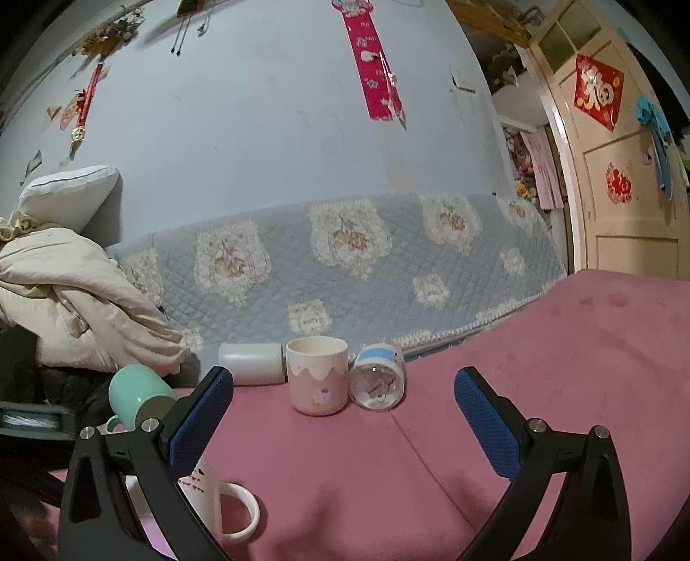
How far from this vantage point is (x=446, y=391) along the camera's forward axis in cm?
33.4

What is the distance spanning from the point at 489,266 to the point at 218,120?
2.866ft

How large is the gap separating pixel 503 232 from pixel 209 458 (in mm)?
828

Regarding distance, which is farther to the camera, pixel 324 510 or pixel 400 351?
pixel 400 351

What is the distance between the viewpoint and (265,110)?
0.621 meters

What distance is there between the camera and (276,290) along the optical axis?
22.24 inches

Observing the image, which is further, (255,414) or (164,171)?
(164,171)

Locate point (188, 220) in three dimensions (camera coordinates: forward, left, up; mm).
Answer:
(622, 431, 195)

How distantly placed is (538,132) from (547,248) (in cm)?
284.9

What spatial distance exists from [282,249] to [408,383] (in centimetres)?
38.9

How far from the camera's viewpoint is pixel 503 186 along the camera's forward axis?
0.762 m

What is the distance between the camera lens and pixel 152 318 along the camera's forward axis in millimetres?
390

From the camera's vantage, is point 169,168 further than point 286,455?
Yes

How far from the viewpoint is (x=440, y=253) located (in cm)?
62.2

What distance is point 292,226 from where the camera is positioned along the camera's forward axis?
0.590 metres

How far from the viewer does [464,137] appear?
2.380ft

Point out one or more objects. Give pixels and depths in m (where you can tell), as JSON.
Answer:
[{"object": "upright pink cup", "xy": [317, 373], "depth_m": 0.304}, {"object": "clear jar", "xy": [379, 382]}, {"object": "white cup", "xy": [252, 363], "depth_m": 0.399}]

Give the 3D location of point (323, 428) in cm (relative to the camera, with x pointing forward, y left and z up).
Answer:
(29.4, 2.6, -16.8)
